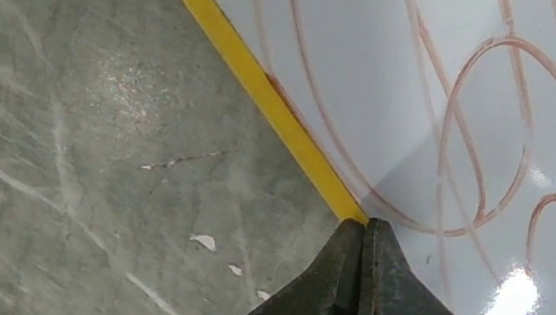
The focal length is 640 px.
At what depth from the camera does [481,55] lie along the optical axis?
0.432 feet

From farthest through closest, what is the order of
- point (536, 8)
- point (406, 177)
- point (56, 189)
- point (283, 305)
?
point (56, 189), point (406, 177), point (536, 8), point (283, 305)

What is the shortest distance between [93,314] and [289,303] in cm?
10.4

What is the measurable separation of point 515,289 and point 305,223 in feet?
0.180

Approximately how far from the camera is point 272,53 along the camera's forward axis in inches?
5.65

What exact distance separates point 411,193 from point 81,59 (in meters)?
0.082

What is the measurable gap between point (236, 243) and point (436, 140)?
0.058 m

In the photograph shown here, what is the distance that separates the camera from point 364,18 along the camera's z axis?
0.444ft

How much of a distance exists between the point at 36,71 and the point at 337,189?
7.5cm

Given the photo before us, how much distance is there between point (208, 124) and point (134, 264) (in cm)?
4.5

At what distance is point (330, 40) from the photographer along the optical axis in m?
0.139

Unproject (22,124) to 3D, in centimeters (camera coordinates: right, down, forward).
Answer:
(-6.0, -0.8, 16.5)

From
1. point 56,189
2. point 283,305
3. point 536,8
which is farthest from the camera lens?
point 56,189

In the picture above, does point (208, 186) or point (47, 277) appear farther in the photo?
point (47, 277)

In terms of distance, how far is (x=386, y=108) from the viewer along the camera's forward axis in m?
0.141

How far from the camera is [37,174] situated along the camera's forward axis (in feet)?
0.558

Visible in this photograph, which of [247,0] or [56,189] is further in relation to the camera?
[56,189]

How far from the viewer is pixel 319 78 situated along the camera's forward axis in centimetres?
14.3

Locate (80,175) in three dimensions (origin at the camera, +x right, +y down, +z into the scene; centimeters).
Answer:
(-4.8, 0.5, 16.8)

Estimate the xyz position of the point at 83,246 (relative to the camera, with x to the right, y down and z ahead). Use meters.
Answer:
(-0.049, 0.023, 0.175)

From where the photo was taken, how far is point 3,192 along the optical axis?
0.174 metres

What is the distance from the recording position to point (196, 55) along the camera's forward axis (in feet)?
0.490

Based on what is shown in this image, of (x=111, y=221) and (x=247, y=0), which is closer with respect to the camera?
(x=247, y=0)
